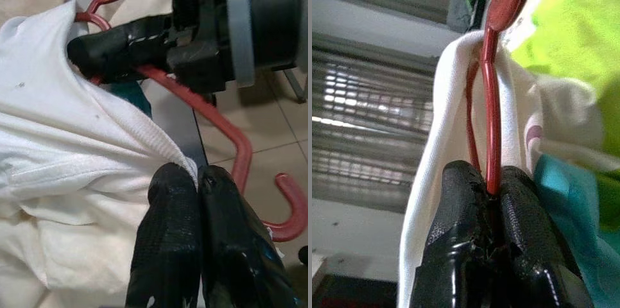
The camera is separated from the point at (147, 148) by 4 in.
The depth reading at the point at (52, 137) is 5 in.
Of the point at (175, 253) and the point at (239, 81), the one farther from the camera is the point at (239, 81).
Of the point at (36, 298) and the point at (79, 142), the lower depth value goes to the point at (79, 142).
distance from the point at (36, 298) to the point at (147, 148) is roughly 7 in
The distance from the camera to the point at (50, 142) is 5 in.
